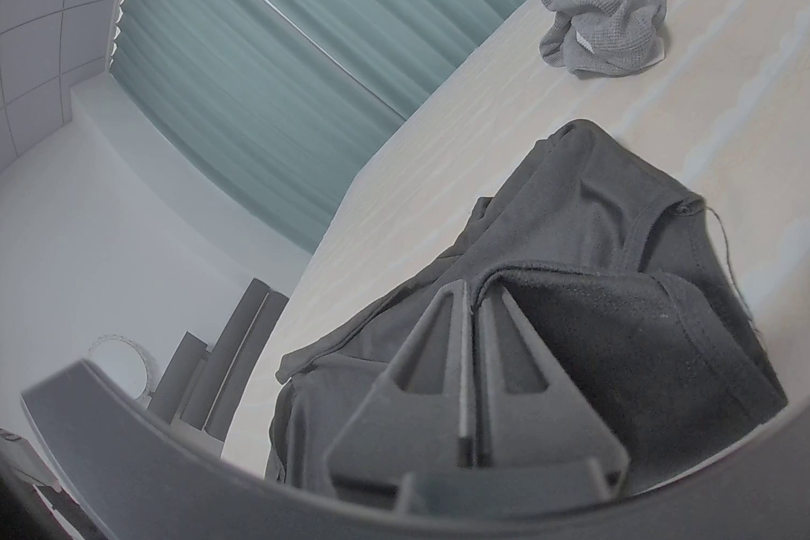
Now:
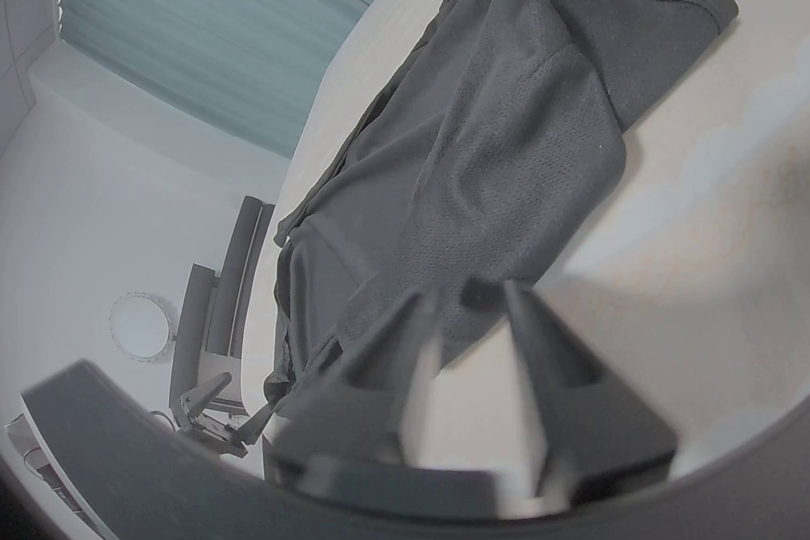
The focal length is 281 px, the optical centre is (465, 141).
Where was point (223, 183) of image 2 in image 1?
[234, 260]
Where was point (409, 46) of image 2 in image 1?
[438, 224]
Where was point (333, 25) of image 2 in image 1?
[367, 132]
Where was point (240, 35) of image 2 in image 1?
[278, 125]
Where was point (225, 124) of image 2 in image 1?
[248, 202]
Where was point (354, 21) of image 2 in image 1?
[387, 131]
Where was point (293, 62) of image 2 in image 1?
[324, 160]
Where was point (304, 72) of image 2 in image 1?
[334, 171]
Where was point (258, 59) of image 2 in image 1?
[291, 150]
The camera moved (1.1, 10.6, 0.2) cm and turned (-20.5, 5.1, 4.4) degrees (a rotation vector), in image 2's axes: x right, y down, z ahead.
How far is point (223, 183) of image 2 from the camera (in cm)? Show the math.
Same point in image 1: (234, 260)
Lens distortion: too large to triangulate
Depth: about 178.1 cm
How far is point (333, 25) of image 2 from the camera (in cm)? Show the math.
Same point in image 1: (367, 132)
Lens distortion: too large to triangulate
Depth: about 151.5 cm
